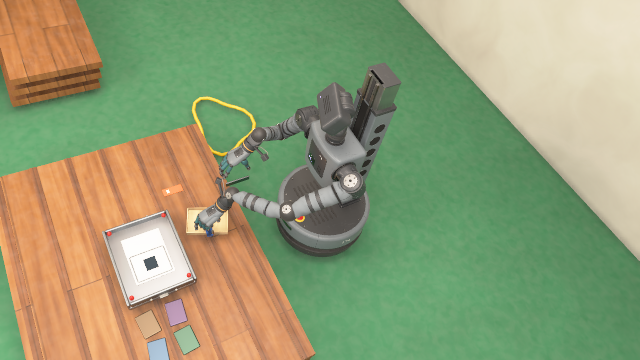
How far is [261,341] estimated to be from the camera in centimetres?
189.5

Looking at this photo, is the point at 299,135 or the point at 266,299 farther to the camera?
the point at 299,135

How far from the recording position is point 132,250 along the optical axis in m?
1.993

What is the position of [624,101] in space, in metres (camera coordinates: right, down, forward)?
(1.563, -0.403, 2.450)

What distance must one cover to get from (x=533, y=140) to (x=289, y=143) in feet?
5.108

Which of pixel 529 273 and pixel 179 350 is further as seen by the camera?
pixel 529 273

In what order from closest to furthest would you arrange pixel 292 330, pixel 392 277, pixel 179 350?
pixel 179 350
pixel 292 330
pixel 392 277

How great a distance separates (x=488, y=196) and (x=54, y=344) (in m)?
2.238

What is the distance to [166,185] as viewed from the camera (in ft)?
7.333

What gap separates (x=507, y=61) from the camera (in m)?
3.006

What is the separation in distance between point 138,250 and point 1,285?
0.599m

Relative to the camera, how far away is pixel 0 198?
80.93 inches

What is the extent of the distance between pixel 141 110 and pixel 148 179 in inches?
24.24

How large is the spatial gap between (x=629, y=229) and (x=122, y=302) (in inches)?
103.10

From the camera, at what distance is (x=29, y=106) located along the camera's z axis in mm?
2558

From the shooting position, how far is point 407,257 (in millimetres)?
2416

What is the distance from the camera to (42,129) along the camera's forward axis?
248.8 centimetres

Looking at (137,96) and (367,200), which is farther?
(137,96)

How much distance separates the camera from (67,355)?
5.746ft

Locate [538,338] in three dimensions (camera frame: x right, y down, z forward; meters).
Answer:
(1.045, 0.758, 2.282)

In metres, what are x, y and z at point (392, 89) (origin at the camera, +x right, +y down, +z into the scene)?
(0.257, -0.321, 1.693)

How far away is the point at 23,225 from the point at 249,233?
3.090 feet

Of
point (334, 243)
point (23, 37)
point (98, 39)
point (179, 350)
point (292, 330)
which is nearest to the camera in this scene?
point (179, 350)
